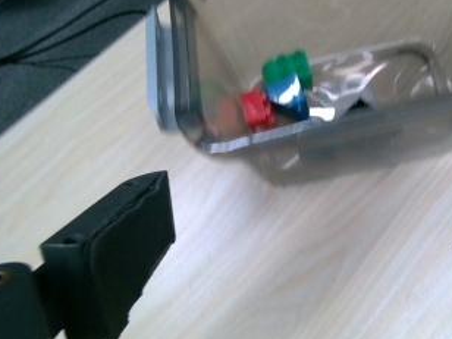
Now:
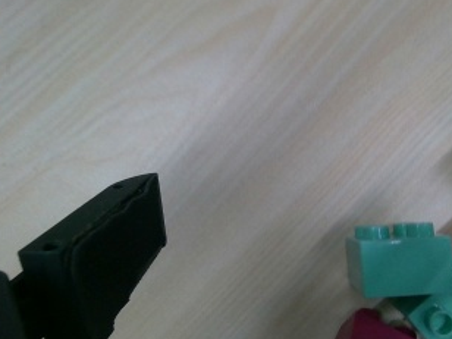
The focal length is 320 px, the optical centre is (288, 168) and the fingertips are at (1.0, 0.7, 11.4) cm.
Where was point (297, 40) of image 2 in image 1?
[360, 272]
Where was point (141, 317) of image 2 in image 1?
out of view
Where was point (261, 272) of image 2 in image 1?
out of view
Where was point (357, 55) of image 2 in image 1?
[398, 284]
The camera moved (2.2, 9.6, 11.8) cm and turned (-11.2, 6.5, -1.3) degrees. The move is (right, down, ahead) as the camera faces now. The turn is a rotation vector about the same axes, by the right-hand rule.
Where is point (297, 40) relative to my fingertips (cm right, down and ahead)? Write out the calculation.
Match in image 1: (360, 272)
Lens distortion: small
With the camera's turn undone = (360, 272) rotated by (11.2, -6.5, 1.3) degrees = (319, 206)
Shift in y = 206 - 40 = 166 px
Pixels from centre = 206 - 168 = 38 px
Depth = (focal length * move down - pixels from centre * move ahead) / shift = (320 * 9.6 - 38 * 11.8) / 166 = (3072 - 448.4) / 166 = 2623.6 / 166 = 15.8 cm
Right of the camera = (x - centre x) * depth / focal length = (297 - 288) * 15.8 / 320 = 0.4 cm
Down from the camera = (y - centre y) * depth / focal length = (40 - 168) * 15.8 / 320 = -6.3 cm
Offset = (right, down, depth) - fingertips = (0.4, -6.3, 15.8) - (1.0, 0.7, 11.4) = (-0.6, -7.0, 4.4) cm
Is that point where the fingertips would close? no
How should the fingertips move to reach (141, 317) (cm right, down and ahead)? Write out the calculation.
Match in image 1: out of view, so can't triangulate
Depth by eye ~ 13.7 cm
Right of the camera = (x - centre x) * depth / focal length = (141 - 288) * 13.7 / 320 = -6.3 cm
Down from the camera = (y - centre y) * depth / focal length = (317 - 168) * 13.7 / 320 = 6.4 cm
Offset = (right, down, depth) - fingertips = (-6.3, 6.4, 13.7) - (1.0, 0.7, 11.4) = (-7.3, 5.7, 2.3) cm
Is that point where the fingertips would close? no
